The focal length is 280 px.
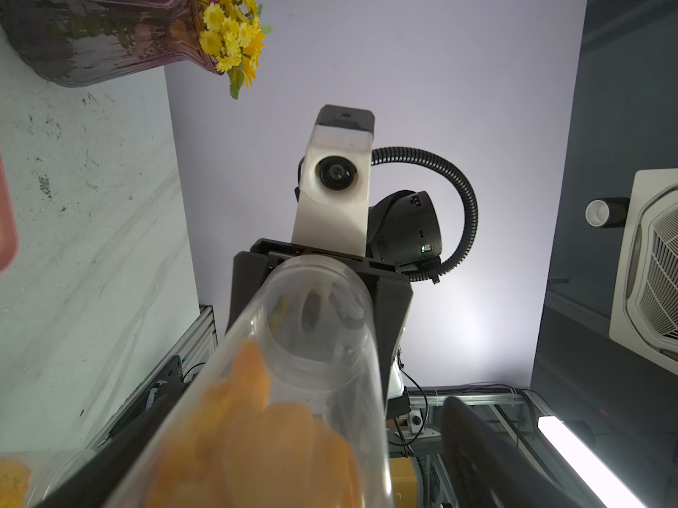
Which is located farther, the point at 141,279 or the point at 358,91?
the point at 358,91

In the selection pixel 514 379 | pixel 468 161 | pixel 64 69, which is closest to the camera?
pixel 64 69

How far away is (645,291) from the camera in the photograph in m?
1.731

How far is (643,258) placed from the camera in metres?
1.720

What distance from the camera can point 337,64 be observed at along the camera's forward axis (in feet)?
2.203

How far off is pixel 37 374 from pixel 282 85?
66.8cm

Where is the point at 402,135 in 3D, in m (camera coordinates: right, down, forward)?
(0.152, -0.275, 0.719)

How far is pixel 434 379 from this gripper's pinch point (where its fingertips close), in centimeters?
90.8

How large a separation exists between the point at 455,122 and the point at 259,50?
54.0 centimetres

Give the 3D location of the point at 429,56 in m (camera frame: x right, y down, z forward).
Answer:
(0.207, -0.431, 0.681)

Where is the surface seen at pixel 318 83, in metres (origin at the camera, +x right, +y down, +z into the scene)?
(-0.053, -0.384, 0.678)

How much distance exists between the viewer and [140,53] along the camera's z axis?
30.9cm

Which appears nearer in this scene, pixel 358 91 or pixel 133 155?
pixel 133 155

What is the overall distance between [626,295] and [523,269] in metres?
1.557

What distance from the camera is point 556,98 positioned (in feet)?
2.356

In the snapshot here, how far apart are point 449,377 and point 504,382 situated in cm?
16.7

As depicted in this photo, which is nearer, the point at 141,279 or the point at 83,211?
the point at 83,211

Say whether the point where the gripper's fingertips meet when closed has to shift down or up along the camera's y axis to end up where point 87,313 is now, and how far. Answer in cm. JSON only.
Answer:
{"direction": "down", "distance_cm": 2.9}

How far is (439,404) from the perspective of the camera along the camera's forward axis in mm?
880

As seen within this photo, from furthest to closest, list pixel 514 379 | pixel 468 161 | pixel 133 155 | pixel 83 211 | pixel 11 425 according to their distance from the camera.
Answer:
pixel 514 379 → pixel 468 161 → pixel 133 155 → pixel 83 211 → pixel 11 425

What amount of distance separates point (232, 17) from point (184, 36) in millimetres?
58

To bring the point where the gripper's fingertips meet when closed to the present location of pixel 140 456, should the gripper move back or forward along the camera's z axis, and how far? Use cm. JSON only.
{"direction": "back", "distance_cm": 3.0}

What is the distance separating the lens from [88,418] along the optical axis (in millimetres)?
366

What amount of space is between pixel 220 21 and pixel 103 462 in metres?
0.348

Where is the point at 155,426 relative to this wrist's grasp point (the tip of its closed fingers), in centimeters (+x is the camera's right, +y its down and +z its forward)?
(-4.2, -0.5, -2.1)

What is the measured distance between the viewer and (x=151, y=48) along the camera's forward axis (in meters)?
0.307

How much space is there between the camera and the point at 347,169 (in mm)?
149
